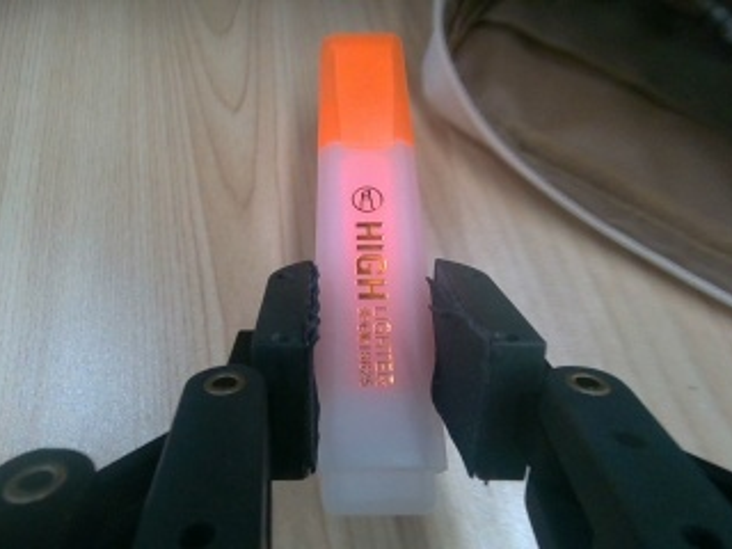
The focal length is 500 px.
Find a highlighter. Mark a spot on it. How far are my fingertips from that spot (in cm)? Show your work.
Where the fingertips would meet: at (370, 303), depth ≈ 11.2 cm
Highlighter: at (367, 147), depth ≈ 11.0 cm
Forward = object depth - fingertip depth = 11.0 - 11.2 = -0.2 cm
Right of the fingertips ≈ -0.1 cm
Down from the fingertips ≈ -3.4 cm
Distance = √(forward² + right² + down²) = √((-0.2)² + (-0.1)² + (-3.4)²) = 3.4 cm
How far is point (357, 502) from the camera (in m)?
0.085
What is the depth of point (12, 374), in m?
0.133
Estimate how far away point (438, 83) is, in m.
0.156
